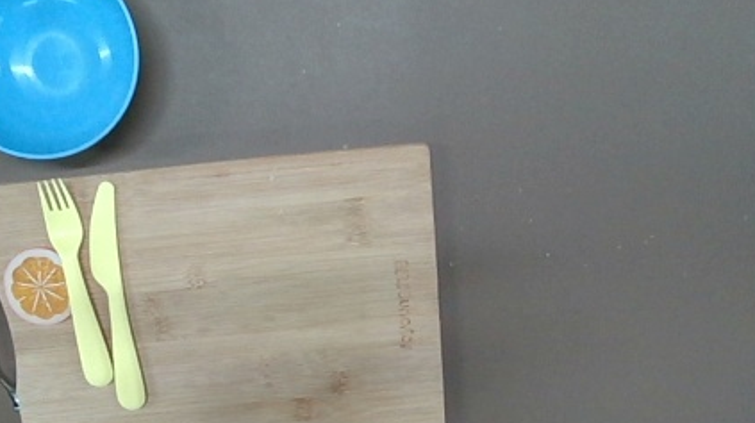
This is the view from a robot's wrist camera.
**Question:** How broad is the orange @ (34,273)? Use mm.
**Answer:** 48

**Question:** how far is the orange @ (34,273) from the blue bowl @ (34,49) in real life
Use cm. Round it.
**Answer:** 16

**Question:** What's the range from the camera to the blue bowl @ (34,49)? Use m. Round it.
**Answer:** 0.48

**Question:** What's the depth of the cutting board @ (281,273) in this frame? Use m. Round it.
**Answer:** 0.52

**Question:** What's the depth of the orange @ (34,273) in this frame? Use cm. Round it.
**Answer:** 51

